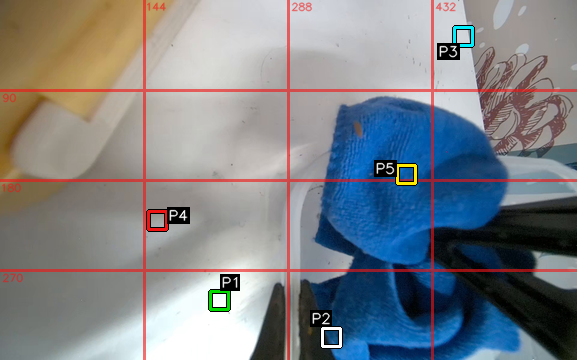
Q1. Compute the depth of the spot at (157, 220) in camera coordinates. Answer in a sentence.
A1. Relative to the camera, the spot at (157, 220) sits at a depth of 4.3 inches.

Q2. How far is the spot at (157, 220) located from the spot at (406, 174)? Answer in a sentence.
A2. A straight line from the spot at (157, 220) to the spot at (406, 174) would be 4.8 inches long.

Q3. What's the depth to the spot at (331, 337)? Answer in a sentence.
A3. By my estimate, the spot at (331, 337) is 3.3 inches from the camera.

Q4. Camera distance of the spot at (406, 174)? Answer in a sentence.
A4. The spot at (406, 174) has a depth from the camera of 3.0 inches.

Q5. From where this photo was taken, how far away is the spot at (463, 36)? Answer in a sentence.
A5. The spot at (463, 36) has a depth from the camera of 15.5 inches.

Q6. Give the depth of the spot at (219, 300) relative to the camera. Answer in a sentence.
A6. The camera sees the spot at (219, 300) at a depth of 4.9 inches.

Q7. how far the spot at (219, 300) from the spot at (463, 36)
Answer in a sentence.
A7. The spot at (219, 300) and the spot at (463, 36) are 22.5 inches apart.

